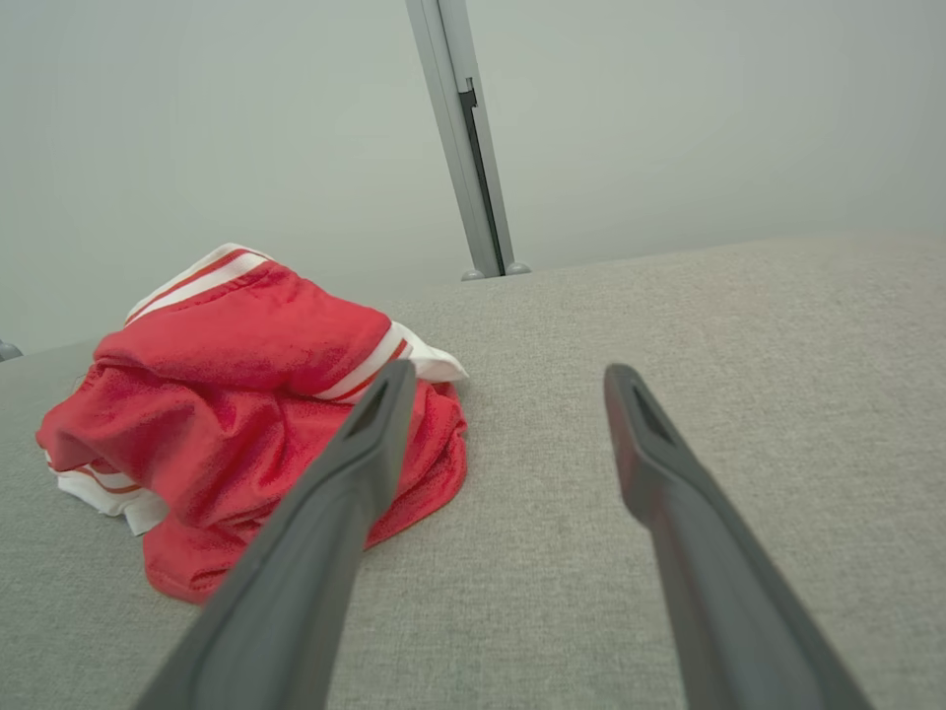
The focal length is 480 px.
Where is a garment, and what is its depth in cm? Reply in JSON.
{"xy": [199, 417], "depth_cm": 18.2}
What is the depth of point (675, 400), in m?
0.26
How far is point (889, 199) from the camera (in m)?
0.63
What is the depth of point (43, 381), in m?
0.45
